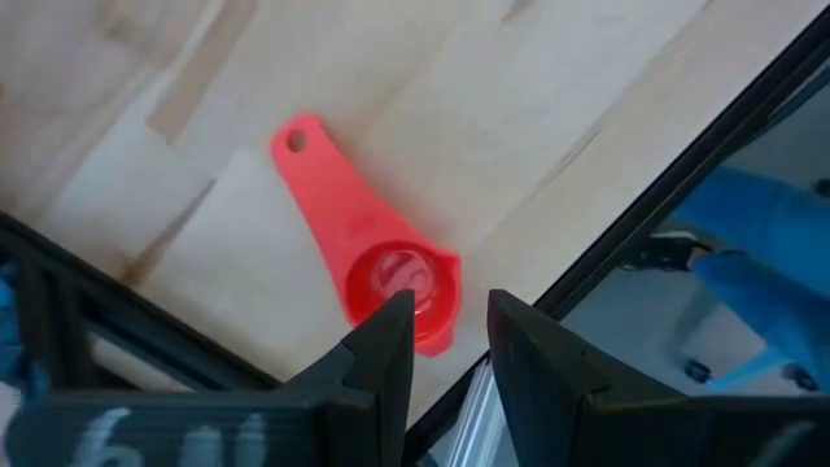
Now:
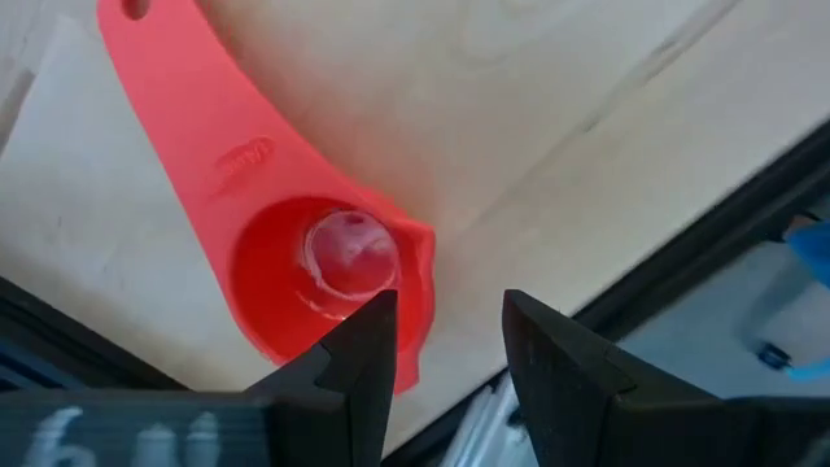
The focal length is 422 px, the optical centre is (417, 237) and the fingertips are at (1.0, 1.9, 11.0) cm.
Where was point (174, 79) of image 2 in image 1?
[323, 186]
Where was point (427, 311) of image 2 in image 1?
[457, 305]
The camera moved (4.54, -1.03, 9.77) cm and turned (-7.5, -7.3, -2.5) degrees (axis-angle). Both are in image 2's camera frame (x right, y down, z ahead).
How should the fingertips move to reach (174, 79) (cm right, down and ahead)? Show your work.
In image 1: (323, 186)
Lens distortion: small
Without the rotation = (323, 186) rotated by (7.5, 7.3, 2.5) degrees = (380, 127)
Shift in x = 380 - 174 = 206 px
Pixels from centre = 380 - 417 = -37 px
Depth = (focal length * move right - pixels from centre * move ahead) / shift = (422 * 4.54 - (-37) * 9.77) / 206 = (1915.88 - (-361.49)) / 206 = 2277.37 / 206 = 11.1 cm
Right of the camera = (x - centre x) * depth / focal length = (174 - 417) * 11.1 / 422 = -6.4 cm
Down from the camera = (y - centre y) * depth / focal length = (79 - 237) * 11.1 / 422 = -4.2 cm
From the fingertips = (right, down, depth) - fingertips = (-6.4, -4.2, 11.1) - (1.0, 1.9, 11.0) = (-7.4, -6.1, 0.1) cm
Between the fingers? no
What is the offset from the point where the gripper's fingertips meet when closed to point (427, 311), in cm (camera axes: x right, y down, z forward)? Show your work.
In image 1: (457, 305)
Lens distortion: small
Without the rotation = (457, 305) rotated by (7.5, 7.3, 2.5) degrees = (510, 253)
Shift in x = 510 - 427 = 83 px
Pixels from centre = 510 - 417 = 93 px
Depth = (focal length * move right - pixels from centre * move ahead) / shift = (422 * 4.54 - 93 * 9.77) / 83 = (1915.88 - 908.61) / 83 = 1007.27 / 83 = 12.1 cm
Right of the camera = (x - centre x) * depth / focal length = (427 - 417) * 12.1 / 422 = 0.3 cm
Down from the camera = (y - centre y) * depth / focal length = (311 - 237) * 12.1 / 422 = 2.1 cm
From the fingertips = (right, down, depth) - fingertips = (0.3, 2.1, 12.1) - (1.0, 1.9, 11.0) = (-0.7, 0.2, 1.1) cm
Between the fingers? maybe
